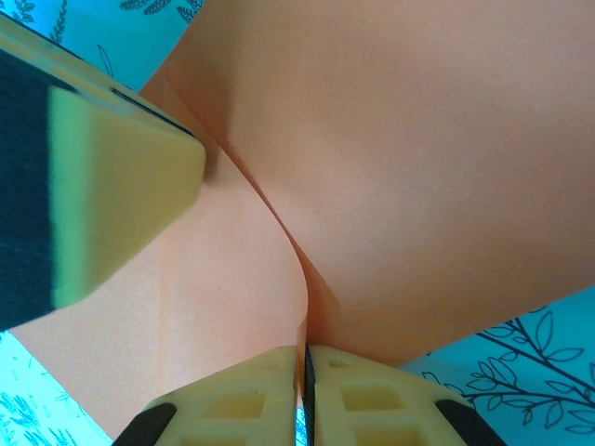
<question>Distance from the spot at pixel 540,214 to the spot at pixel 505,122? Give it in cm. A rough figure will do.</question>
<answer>2 centimetres</answer>
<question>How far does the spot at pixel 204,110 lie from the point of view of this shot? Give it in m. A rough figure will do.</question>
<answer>0.09 metres</answer>
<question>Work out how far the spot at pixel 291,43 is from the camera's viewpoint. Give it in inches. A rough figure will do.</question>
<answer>3 inches</answer>
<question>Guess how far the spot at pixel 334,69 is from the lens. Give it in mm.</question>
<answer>77 millimetres</answer>
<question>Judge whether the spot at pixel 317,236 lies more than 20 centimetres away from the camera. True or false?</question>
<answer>false</answer>
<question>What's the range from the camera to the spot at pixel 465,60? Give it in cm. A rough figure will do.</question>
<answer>7 centimetres</answer>
